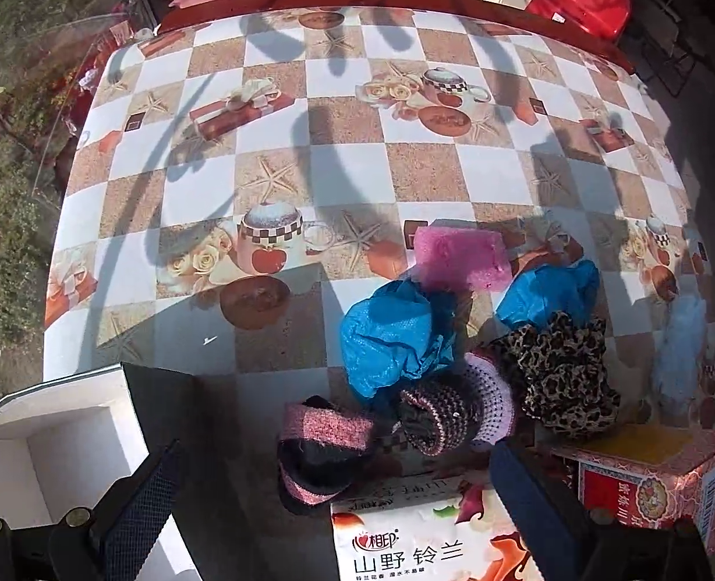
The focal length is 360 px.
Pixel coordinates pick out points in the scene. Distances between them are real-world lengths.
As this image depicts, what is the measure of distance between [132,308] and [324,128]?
8.81 inches

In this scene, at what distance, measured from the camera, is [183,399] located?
19.8 centimetres

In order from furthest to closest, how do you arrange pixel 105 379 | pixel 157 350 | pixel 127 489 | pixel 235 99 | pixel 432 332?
pixel 235 99 > pixel 157 350 > pixel 432 332 > pixel 105 379 > pixel 127 489

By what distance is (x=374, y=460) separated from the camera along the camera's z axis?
0.227 meters

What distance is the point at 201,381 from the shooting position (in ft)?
0.769

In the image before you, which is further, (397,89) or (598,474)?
(397,89)

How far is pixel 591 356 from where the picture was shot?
19.3cm

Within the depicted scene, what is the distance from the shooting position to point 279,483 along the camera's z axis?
0.606 ft

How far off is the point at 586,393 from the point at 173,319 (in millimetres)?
294

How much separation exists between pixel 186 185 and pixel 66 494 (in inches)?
11.51

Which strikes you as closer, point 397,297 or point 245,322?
point 397,297

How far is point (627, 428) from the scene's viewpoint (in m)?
0.194

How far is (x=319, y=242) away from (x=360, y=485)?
0.577ft

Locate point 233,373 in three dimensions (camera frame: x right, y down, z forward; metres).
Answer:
(-0.088, 0.057, 0.238)

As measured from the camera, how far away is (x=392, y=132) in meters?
0.303

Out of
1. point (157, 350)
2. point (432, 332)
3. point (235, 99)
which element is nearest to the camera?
point (432, 332)

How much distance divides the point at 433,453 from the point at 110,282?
0.278 meters

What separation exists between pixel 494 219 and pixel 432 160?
73 mm

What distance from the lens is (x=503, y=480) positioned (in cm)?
9.0

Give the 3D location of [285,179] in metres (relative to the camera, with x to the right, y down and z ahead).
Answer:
(-0.058, -0.093, 0.282)

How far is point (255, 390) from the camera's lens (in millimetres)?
236

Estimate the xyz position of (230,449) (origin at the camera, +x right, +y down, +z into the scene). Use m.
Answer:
(-0.090, 0.110, 0.222)

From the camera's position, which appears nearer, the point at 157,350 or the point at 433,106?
the point at 157,350
